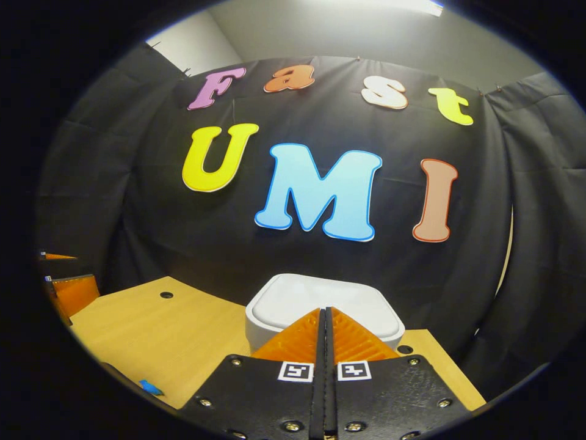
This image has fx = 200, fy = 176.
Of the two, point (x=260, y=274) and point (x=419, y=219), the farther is point (x=260, y=274).
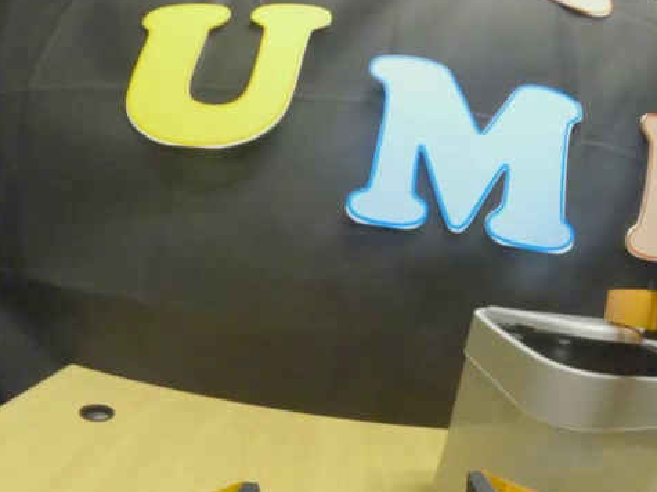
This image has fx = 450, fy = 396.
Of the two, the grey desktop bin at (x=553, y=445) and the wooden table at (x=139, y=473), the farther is the wooden table.
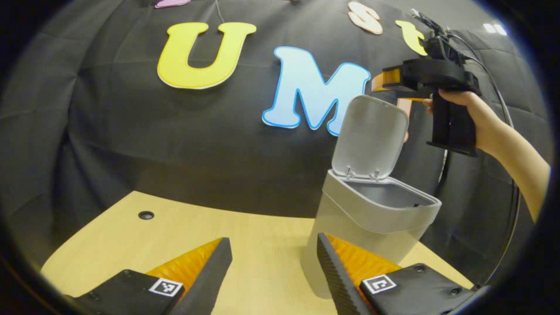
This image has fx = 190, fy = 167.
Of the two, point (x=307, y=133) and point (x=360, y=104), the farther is point (x=307, y=133).
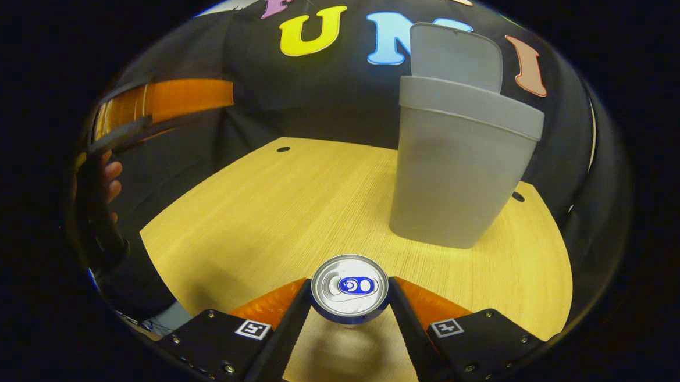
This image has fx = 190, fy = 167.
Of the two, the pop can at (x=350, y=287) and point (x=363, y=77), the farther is point (x=363, y=77).
